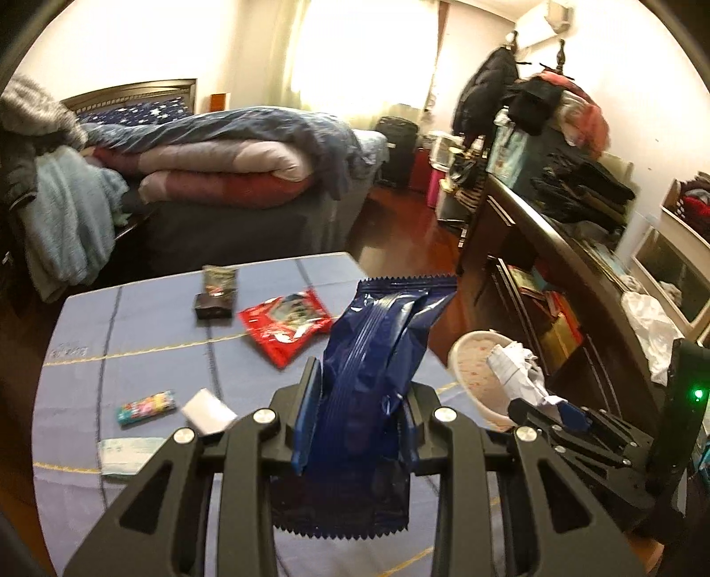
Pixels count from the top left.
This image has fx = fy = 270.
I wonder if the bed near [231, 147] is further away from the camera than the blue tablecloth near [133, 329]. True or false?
true
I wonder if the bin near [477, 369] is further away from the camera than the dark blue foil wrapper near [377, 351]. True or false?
true
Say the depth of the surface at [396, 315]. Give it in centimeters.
10.2 cm
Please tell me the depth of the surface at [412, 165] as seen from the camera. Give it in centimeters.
257.2 cm
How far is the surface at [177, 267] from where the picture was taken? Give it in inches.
28.1 in
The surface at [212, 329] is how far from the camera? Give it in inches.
12.7 in
